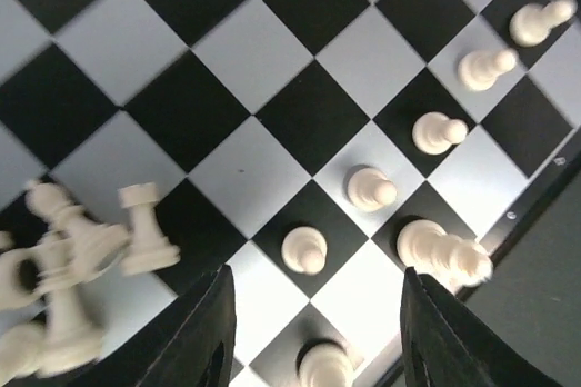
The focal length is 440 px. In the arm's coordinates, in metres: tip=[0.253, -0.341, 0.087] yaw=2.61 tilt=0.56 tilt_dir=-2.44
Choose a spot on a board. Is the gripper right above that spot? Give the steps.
Board: at (161, 31)
Going straight down, the gripper lands at: (288, 252)
Error right in the image ~ -0.046 m
Error up in the image ~ 0.078 m
Image right, in the arm's axes = (cos(yaw), sin(yaw)) = (cos(2.61), sin(2.61)) = (-0.862, 0.507)
Image up, in the arm's axes = (-sin(yaw), cos(yaw)) = (-0.507, -0.862)
Move = error right * image right + error up * image up = -0.046 * (-0.862, 0.507) + 0.078 * (-0.507, -0.862) = (0.000, -0.091) m
New position = tip + move = (0.253, -0.341) + (0.000, -0.091) = (0.253, -0.432) m
Distance to move = sqrt(0.000**2 + (-0.091)**2) = 0.091 m
Lined up (within 0.02 m)? 0.091 >= 0.02, so no
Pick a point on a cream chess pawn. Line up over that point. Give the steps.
Cream chess pawn: at (533, 20)
Going straight down, the gripper lands at: (288, 252)
Error right in the image ~ 0.095 m
Error up in the image ~ 0.087 m
Image right, in the arm's axes = (cos(yaw), sin(yaw)) = (cos(2.61), sin(2.61)) = (-0.862, 0.507)
Image up, in the arm's axes = (-sin(yaw), cos(yaw)) = (-0.507, -0.862)
Move = error right * image right + error up * image up = 0.095 * (-0.862, 0.507) + 0.087 * (-0.507, -0.862) = (-0.126, -0.027) m
New position = tip + move = (0.253, -0.341) + (-0.126, -0.027) = (0.127, -0.368) m
Distance to move = sqrt((-0.126)**2 + (-0.027)**2) = 0.129 m
Lined up before the move (within 0.02 m)? 0.129 >= 0.02, so no
